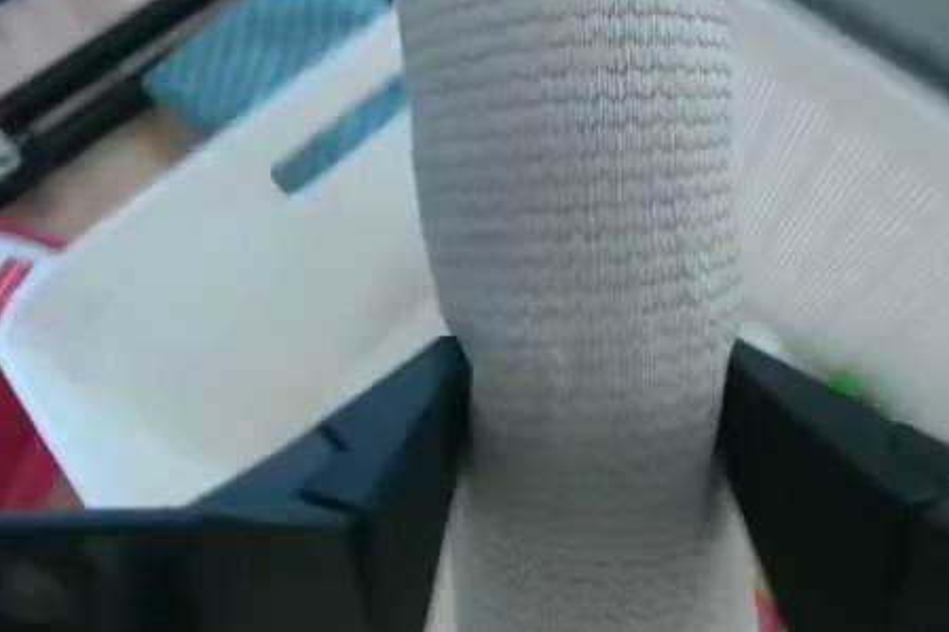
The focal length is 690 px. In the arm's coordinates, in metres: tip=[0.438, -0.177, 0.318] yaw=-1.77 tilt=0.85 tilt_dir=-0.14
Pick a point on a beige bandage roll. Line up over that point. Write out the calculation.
Beige bandage roll: pixel (573, 178)
Where the gripper would land: (606, 379)
Error right in the picture ≈ -0.003 m
Error up in the picture ≈ 0.015 m
Picture right, in the arm's axes = (cos(yaw), sin(yaw)) = (cos(-1.77), sin(-1.77)) = (-0.198, -0.980)
Picture up, in the arm's axes = (-sin(yaw), cos(yaw)) = (0.980, -0.198)
Move = error right × picture right + error up × picture up = -0.003 × (-0.198, -0.980) + 0.015 × (0.980, -0.198) = (0.015, 0.000) m
Goal = tip + move = (0.438, -0.177) + (0.015, 0.000) = (0.453, -0.177) m
Distance to move = √(0.015² + 0.000²) = 0.015 m
Lined up already (within 0.02 m)? 0.015 < 0.02, so yes
